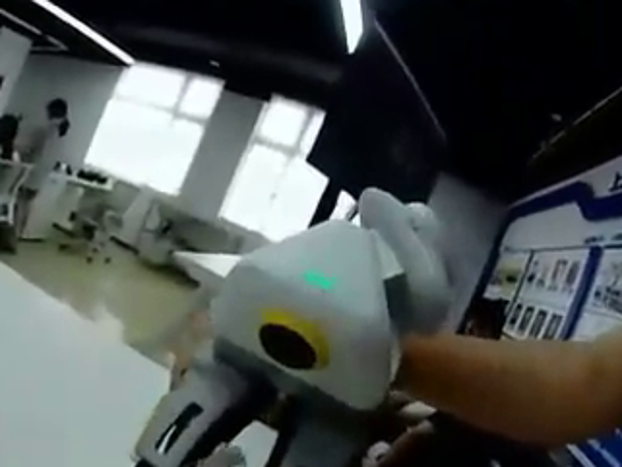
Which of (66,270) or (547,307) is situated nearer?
(547,307)

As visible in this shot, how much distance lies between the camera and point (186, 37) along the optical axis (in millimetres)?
4203

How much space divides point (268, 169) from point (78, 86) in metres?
3.222

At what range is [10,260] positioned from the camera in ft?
9.322

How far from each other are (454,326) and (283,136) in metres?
3.033

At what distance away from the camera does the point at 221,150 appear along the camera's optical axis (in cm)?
508.9

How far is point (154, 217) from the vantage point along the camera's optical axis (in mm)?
4849

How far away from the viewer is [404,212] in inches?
5.89

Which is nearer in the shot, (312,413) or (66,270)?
(312,413)

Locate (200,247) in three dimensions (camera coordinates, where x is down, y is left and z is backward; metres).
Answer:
(0.158, 1.335, -4.857)

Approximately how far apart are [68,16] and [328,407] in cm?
514.5

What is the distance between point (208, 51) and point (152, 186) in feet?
6.373

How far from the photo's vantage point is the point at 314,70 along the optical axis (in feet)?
13.268

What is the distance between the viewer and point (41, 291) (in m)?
0.852

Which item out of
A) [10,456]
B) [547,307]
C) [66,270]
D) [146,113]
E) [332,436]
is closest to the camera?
[332,436]

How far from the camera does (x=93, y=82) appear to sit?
519.6cm

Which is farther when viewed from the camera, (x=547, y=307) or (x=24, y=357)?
(x=547, y=307)

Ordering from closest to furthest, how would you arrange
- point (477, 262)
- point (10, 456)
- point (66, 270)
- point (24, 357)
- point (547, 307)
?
point (10, 456)
point (24, 357)
point (547, 307)
point (66, 270)
point (477, 262)

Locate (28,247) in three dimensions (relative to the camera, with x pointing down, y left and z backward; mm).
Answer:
(72, 2777, -3384)

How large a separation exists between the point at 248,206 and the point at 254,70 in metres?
1.649

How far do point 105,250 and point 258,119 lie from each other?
2562 mm

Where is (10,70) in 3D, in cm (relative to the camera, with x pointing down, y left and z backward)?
(-276.6, 439.5, -478.1)

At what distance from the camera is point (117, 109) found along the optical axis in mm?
5185
